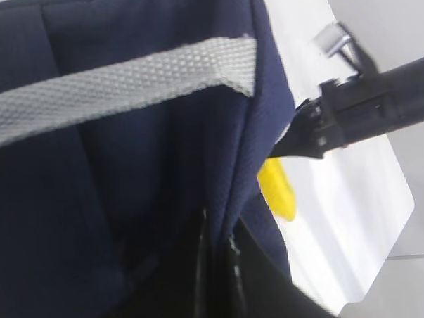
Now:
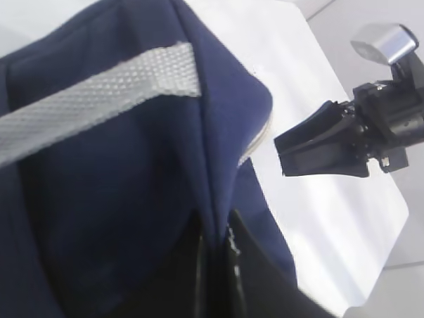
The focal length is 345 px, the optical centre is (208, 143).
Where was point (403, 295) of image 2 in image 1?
[396, 287]
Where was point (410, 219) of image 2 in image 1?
[412, 215]
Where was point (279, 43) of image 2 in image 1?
[296, 18]
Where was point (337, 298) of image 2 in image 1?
[336, 292]
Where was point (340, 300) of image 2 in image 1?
[339, 294]
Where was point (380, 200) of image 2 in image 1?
[387, 192]
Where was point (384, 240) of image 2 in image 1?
[387, 234]
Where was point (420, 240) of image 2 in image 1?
[420, 235]
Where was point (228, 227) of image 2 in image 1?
on the gripper
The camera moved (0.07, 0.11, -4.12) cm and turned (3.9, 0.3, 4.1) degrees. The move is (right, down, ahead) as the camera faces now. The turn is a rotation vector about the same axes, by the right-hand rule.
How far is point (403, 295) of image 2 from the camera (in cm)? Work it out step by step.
Match in image 1: (396, 287)
Lens distortion: small
Corrected for the turn = (396, 287) rotated by (-3.9, -0.3, -4.1) degrees = (410, 301)
Shift in x = 410 − 403 = 7 px, too small to triangulate
Depth by eye ≈ 127.2 cm
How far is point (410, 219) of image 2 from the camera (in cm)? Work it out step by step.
Match in image 1: (412, 215)
Lens distortion: small
Corrected for the turn = (412, 215) rotated by (-3.9, -0.3, -4.1) degrees = (418, 225)
Shift in x = 418 − 410 = 8 px, too small to triangulate
Depth by eye ≈ 114.2 cm
